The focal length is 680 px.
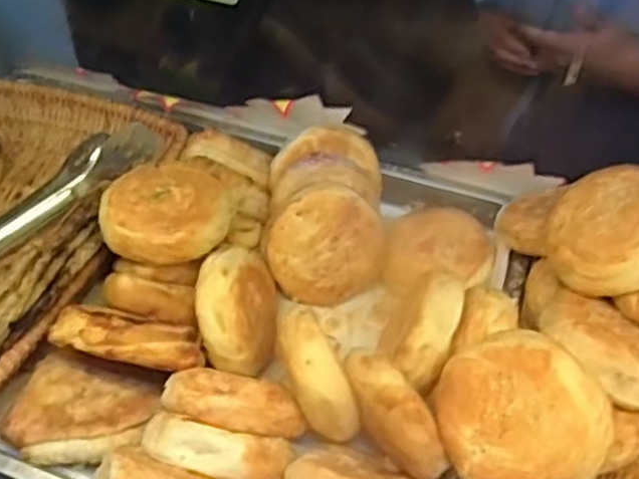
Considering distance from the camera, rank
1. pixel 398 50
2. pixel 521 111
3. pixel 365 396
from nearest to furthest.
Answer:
pixel 365 396, pixel 398 50, pixel 521 111

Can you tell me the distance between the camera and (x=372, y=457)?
1.587 feet

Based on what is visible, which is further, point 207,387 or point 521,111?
point 521,111

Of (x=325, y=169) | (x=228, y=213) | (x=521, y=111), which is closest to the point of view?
(x=228, y=213)

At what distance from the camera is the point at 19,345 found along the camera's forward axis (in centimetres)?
49.7

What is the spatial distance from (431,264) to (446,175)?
0.093 metres

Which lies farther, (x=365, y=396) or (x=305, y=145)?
(x=305, y=145)

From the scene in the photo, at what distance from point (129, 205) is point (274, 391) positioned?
0.181 m

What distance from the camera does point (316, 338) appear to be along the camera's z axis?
0.463 metres

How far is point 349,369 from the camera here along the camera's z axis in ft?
1.525

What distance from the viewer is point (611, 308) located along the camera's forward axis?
477 mm

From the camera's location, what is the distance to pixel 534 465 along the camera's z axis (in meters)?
0.400

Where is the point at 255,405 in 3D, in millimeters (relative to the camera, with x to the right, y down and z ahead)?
(-41, 108, 443)

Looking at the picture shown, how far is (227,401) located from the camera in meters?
0.443

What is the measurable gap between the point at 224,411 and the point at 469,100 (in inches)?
15.99

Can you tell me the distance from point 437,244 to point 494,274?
5.9cm

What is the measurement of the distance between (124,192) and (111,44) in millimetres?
292

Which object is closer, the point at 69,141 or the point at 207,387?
the point at 207,387

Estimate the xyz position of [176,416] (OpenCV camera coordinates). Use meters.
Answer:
(-0.093, 0.115, 0.444)

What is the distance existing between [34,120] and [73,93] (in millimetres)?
55

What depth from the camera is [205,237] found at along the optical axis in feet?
1.693

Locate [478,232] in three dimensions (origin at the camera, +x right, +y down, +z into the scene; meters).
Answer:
(0.146, -0.006, 0.623)

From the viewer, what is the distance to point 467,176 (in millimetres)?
626
